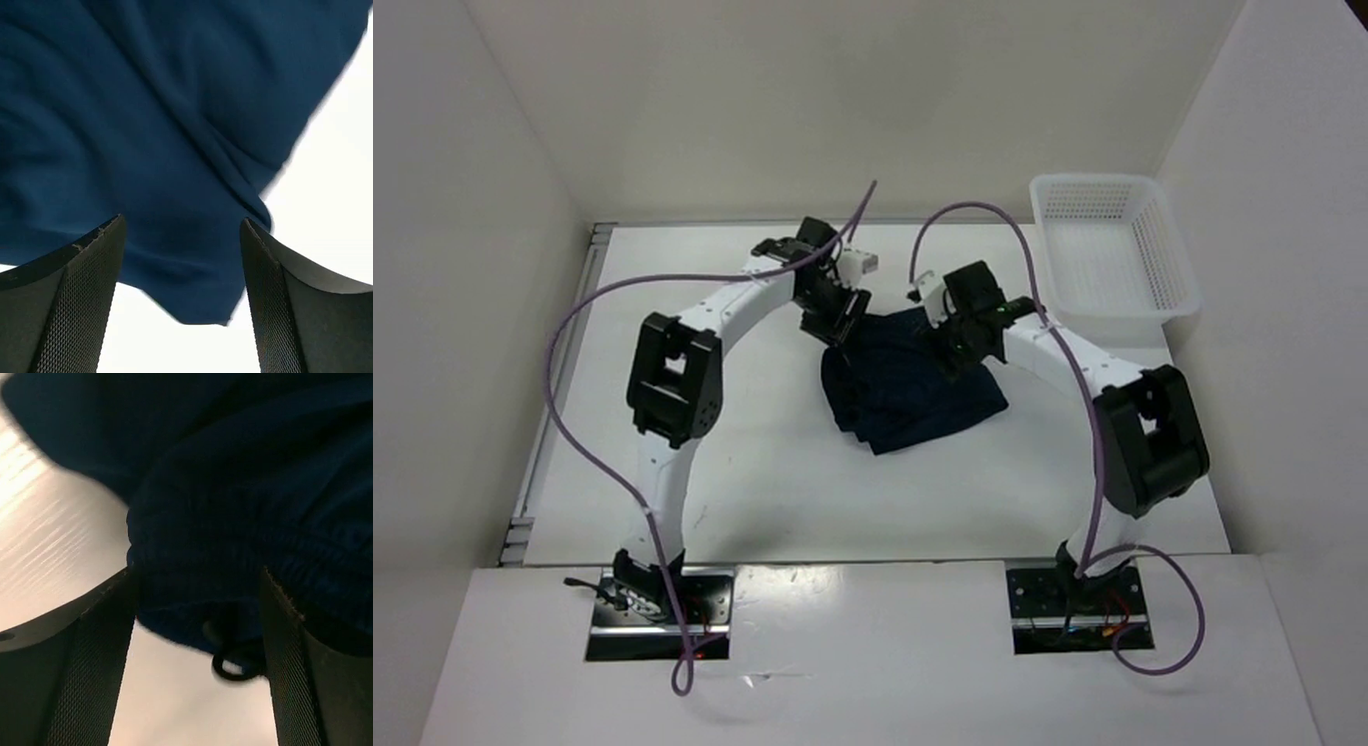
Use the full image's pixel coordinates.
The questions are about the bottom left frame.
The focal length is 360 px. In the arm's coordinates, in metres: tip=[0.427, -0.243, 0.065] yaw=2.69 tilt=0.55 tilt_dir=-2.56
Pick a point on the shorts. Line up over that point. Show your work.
Shorts: at (301, 474)
Going straight down, the gripper lands at: (196, 571)
Gap right in the image ≈ 0.054 m
Gap up in the image ≈ 0.034 m
Image right, in the arm's axes = (cos(yaw), sin(yaw)) = (cos(2.69), sin(2.69)) = (-0.900, 0.436)
Image up, in the arm's axes = (-sin(yaw), cos(yaw)) = (-0.436, -0.900)
Move = gap right * image right + gap up * image up = 0.054 * (-0.900, 0.436) + 0.034 * (-0.436, -0.900) = (-0.063, -0.007) m
Target = tip + move = (0.427, -0.243) + (-0.063, -0.007) = (0.364, -0.250) m
Length of the move = sqrt((-0.063)^2 + (-0.007)^2) = 0.063 m
Lined up already (within 0.02 m)? 0.063 >= 0.02, so no
